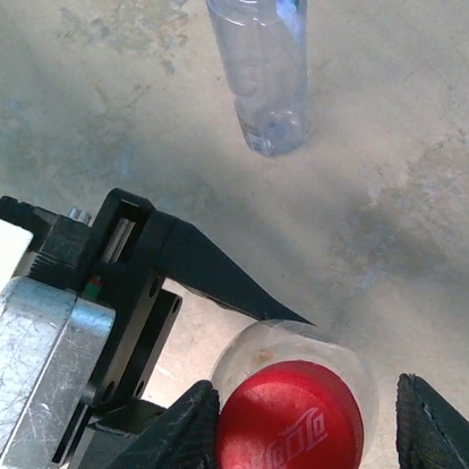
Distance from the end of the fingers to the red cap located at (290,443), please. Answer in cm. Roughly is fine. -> Looks like 1 cm.
